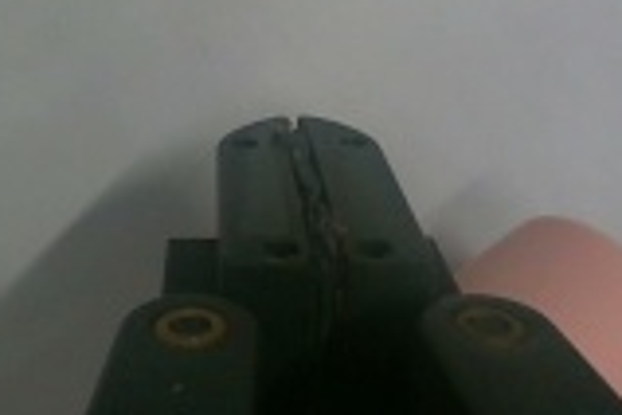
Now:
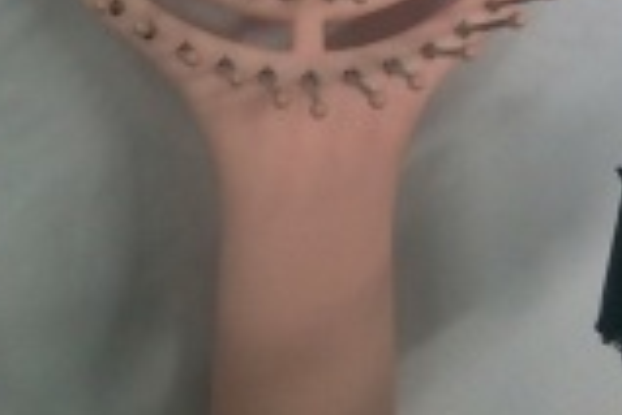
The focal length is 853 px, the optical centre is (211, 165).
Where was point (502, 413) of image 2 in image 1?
out of view
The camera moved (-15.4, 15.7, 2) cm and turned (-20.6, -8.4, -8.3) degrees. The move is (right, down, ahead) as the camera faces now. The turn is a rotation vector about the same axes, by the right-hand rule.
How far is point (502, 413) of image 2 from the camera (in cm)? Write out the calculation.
Match in image 1: out of view, so can't triangulate
Estimated depth: about 12.9 cm
